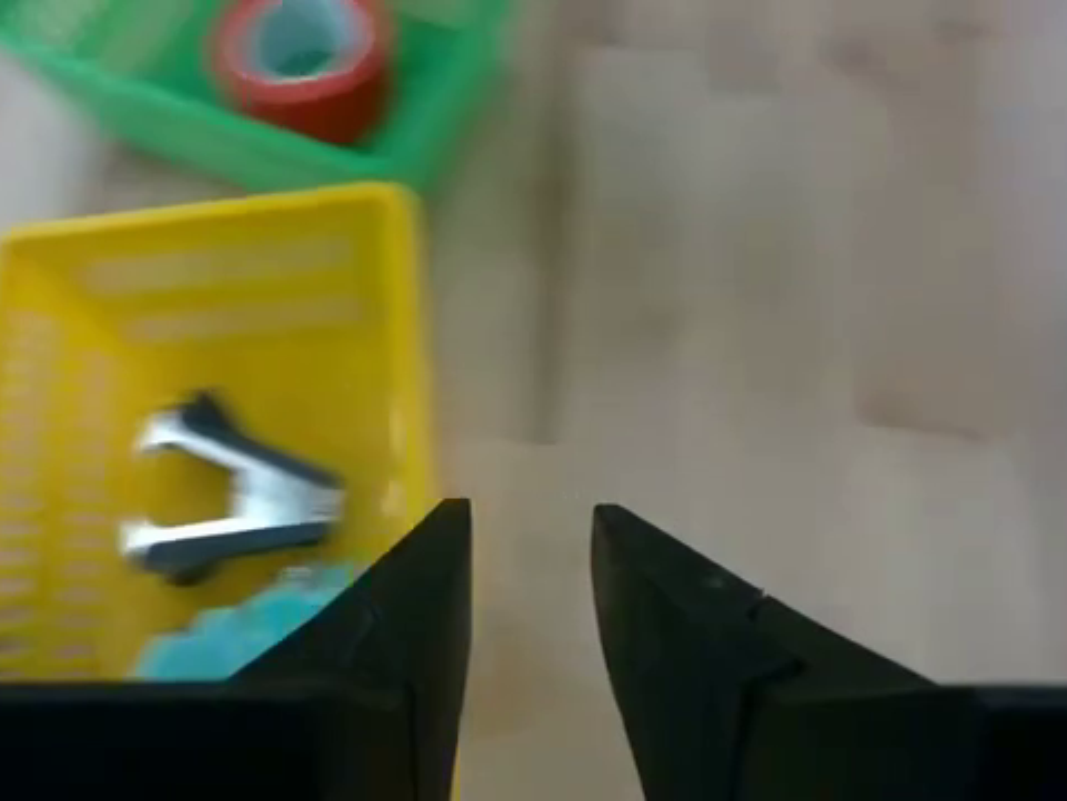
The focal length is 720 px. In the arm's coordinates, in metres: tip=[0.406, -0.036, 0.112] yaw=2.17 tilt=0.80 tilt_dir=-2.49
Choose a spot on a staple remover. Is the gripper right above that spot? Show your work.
Staple remover: pixel (265, 497)
Spot straight below the gripper: (525, 632)
Gap right in the picture ≈ -0.070 m
Gap up in the picture ≈ 0.033 m
Picture right, in the arm's axes = (cos(yaw), sin(yaw)) = (cos(2.17), sin(2.17)) = (-0.564, 0.826)
Picture up, in the arm's axes = (-sin(yaw), cos(yaw)) = (-0.826, -0.564)
Move = gap right × picture right + gap up × picture up = -0.070 × (-0.564, 0.826) + 0.033 × (-0.826, -0.564) = (0.012, -0.076) m
Target = tip + move = (0.406, -0.036) + (0.012, -0.076) = (0.418, -0.112) m
Distance to move = √(0.012² + (-0.076)²) = 0.077 m
Lined up (within 0.02 m)? 0.077 ≥ 0.02, so no
